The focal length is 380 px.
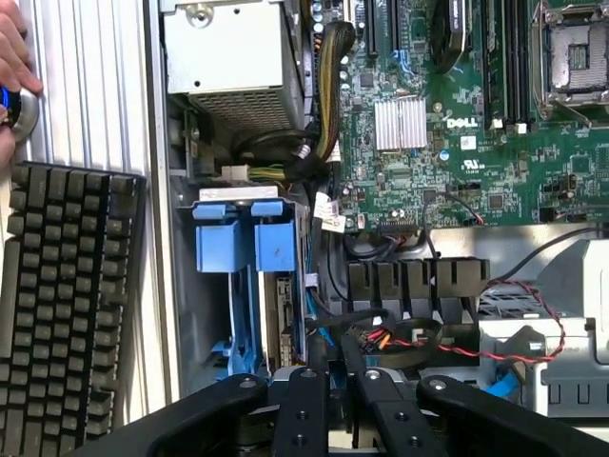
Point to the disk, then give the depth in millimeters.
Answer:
(283, 315), 218 millimeters

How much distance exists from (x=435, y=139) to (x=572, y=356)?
0.653 ft

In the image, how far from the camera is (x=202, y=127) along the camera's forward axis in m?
0.238

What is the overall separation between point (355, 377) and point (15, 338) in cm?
39.0

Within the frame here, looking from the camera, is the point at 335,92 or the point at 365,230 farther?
the point at 365,230

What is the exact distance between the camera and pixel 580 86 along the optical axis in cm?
32.2

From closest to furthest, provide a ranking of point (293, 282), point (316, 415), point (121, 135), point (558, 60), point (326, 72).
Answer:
point (316, 415)
point (293, 282)
point (326, 72)
point (558, 60)
point (121, 135)

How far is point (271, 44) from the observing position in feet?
0.643

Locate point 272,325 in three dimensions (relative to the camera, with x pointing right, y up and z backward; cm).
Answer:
(-1.8, -5.4, -22.0)

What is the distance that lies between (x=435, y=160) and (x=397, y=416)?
0.291 meters

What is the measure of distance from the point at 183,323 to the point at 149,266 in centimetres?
18.7

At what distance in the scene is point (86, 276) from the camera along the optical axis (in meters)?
0.351

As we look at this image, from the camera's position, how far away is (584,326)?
0.255 meters

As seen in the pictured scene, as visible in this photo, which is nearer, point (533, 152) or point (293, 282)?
point (293, 282)

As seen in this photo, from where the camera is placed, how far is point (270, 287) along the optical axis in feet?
0.718

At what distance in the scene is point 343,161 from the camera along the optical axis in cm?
34.2

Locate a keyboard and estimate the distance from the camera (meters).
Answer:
(67, 315), 0.354 meters

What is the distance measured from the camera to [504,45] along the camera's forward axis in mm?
301

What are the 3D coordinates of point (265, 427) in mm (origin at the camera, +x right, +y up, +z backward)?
(-10, -51, -97)
